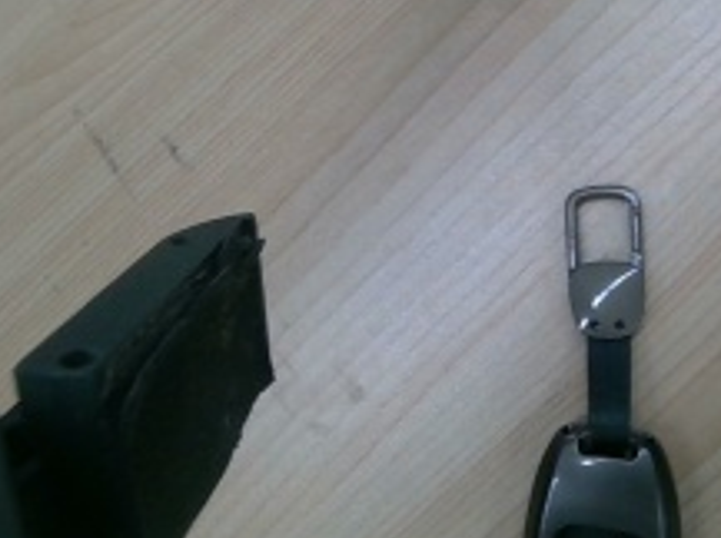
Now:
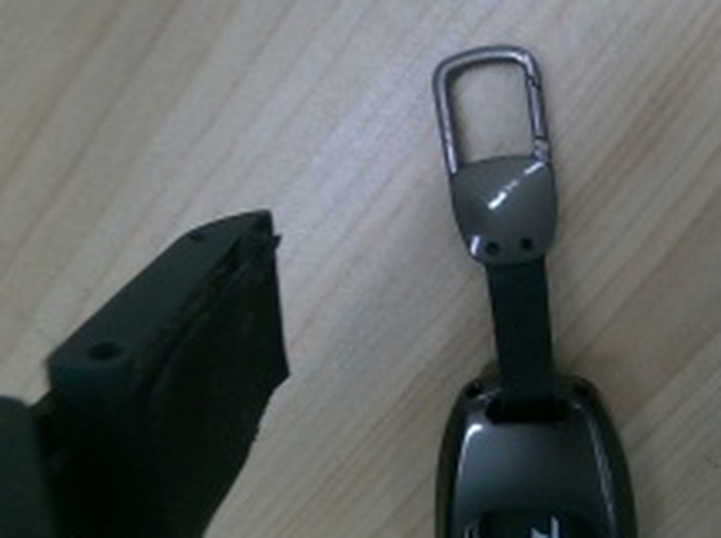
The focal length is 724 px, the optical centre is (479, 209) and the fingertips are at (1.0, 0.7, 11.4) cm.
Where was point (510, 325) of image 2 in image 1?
[600, 383]
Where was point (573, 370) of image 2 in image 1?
[644, 429]
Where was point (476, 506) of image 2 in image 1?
[558, 520]
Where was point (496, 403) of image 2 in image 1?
[584, 440]
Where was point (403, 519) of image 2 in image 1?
out of view
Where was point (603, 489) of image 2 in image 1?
[658, 516]
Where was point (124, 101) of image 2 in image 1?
[344, 193]
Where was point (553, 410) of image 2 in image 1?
[626, 450]
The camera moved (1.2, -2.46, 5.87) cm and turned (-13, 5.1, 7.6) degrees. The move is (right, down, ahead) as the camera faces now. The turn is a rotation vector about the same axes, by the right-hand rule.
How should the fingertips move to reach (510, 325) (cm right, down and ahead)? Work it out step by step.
Match in image 1: (600, 383)
Lens distortion: small
Without the rotation = (600, 383) rotated by (13, -5.1, -7.6) degrees = (543, 202)
Shift in y = 202 - 325 = -123 px
Pixels from centre = 202 - 209 = -7 px
Depth = (focal length · move down - pixels from centre · move ahead) / shift = (724 · (-2.46) - (-7) · 5.87) / (-123) = (-1781.04 - (-41.09)) / (-123) = -1739.95 / (-123) = 14.1 cm
Right of the camera = (x - centre x) · depth / focal length = (510 - 479) · 14.1 / 724 = 0.6 cm
Down from the camera = (y - centre y) · depth / focal length = (325 - 209) · 14.1 / 724 = 2.3 cm
Offset = (right, down, depth) - fingertips = (0.6, 2.3, 14.1) - (1.0, 0.7, 11.4) = (-0.4, 1.6, 2.7) cm
If I closed now, would that point be between the fingertips? no
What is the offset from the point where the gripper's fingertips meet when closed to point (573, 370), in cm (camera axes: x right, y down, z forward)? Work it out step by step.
Match in image 1: (644, 429)
Lens distortion: small
Without the rotation = (644, 429) rotated by (13, -5.1, -7.6) degrees = (588, 239)
Shift in y = 239 - 370 = -131 px
Pixels from centre = 239 - 209 = 30 px
Depth = (focal length · move down - pixels from centre · move ahead) / shift = (724 · (-2.46) - 30 · 5.87) / (-131) = (-1781.04 - 176.1) / (-131) = -1957.14 / (-131) = 14.9 cm
Right of the camera = (x - centre x) · depth / focal length = (573 - 479) · 14.9 / 724 = 1.9 cm
Down from the camera = (y - centre y) · depth / focal length = (370 - 209) · 14.9 / 724 = 3.3 cm
Offset = (right, down, depth) - fingertips = (1.9, 3.3, 14.9) - (1.0, 0.7, 11.4) = (0.9, 2.6, 3.5) cm
If I closed now, would that point be between the fingertips? no
